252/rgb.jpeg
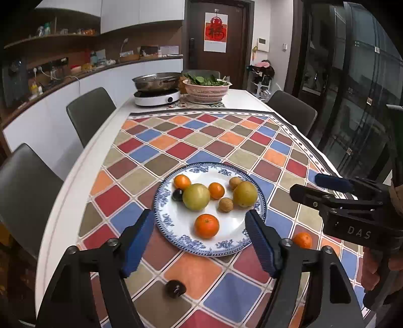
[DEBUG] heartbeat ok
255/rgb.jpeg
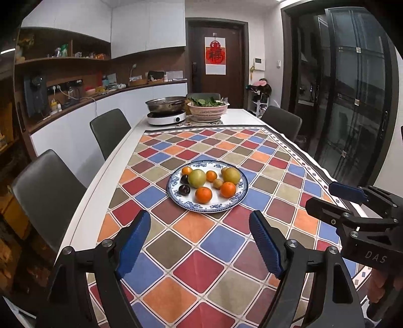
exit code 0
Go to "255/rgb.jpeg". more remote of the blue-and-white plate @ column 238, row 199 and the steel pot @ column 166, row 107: The steel pot.
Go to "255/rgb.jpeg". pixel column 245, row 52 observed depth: 180.1 cm.
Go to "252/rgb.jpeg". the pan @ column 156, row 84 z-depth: 62.1 cm.
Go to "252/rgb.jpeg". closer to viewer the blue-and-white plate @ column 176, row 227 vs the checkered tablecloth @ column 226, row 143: The blue-and-white plate.
